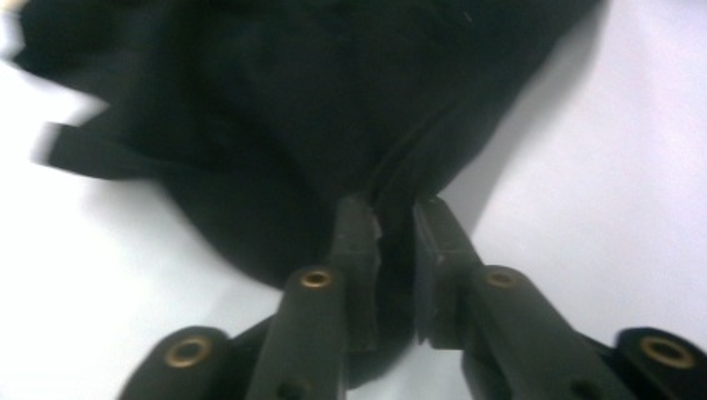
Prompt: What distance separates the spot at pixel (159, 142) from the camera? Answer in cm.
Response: 16.7 centimeters

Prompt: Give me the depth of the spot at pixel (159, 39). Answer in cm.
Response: 17.4 centimeters

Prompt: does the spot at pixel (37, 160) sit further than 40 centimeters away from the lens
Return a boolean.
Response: false

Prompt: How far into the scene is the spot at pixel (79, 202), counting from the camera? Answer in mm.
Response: 190 millimeters

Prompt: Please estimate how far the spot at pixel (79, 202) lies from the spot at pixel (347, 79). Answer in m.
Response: 0.155 meters

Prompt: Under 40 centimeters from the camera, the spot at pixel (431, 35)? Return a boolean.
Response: true

